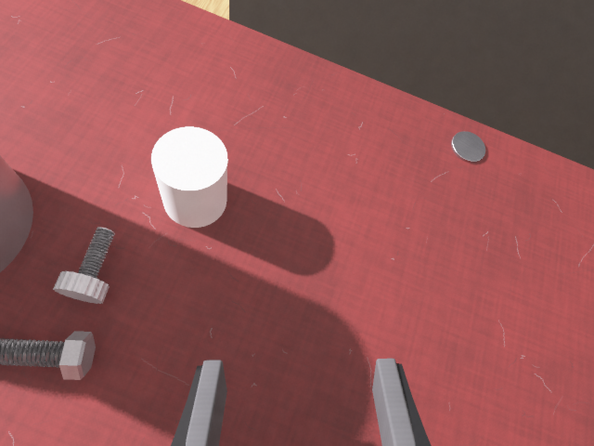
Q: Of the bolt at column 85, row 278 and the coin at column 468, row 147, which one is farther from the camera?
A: the coin
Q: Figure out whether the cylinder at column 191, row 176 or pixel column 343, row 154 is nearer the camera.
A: the cylinder at column 191, row 176
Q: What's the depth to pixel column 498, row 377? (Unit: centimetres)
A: ~19.5 centimetres
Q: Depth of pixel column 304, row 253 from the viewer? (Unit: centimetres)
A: ~20.4 centimetres
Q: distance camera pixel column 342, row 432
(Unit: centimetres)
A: ~17.5 centimetres
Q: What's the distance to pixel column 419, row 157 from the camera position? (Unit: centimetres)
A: ~23.8 centimetres
